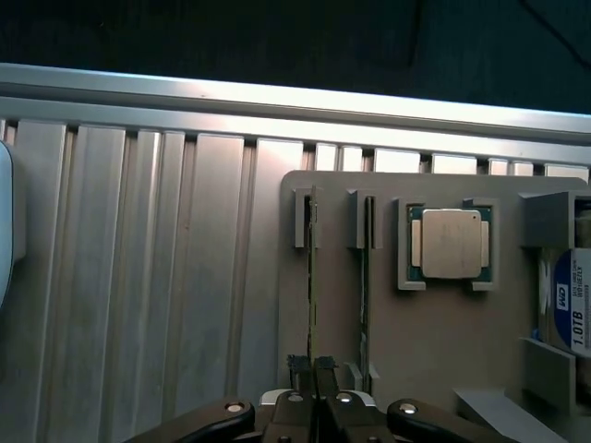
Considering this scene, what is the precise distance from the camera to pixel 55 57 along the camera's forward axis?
3.518ft

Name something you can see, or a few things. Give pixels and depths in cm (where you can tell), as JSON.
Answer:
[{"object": "drive", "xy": [577, 309], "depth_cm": 20.2}, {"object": "ram", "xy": [311, 277]}, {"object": "holder", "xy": [433, 360], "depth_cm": 23.5}, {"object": "processor", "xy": [451, 244], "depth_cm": 22.4}]

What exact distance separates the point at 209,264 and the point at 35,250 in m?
0.114

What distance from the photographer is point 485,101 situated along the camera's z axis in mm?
1130

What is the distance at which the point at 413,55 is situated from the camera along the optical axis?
112.4 centimetres

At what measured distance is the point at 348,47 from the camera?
3.655ft

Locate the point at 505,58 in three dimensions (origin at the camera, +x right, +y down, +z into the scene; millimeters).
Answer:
(670, -532, 1143)

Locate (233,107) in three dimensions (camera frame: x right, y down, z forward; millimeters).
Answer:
(-42, -80, 246)

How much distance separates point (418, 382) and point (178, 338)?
0.159 meters

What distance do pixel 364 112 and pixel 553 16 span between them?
4.431 ft

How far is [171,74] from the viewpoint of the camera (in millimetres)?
1084

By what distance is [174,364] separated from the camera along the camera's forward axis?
0.236 meters

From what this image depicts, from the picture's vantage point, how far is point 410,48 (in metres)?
1.125

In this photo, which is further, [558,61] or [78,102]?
[558,61]

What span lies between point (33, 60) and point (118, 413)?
1230 mm

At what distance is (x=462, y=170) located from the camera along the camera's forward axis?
0.248 metres

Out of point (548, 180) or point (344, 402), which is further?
point (548, 180)
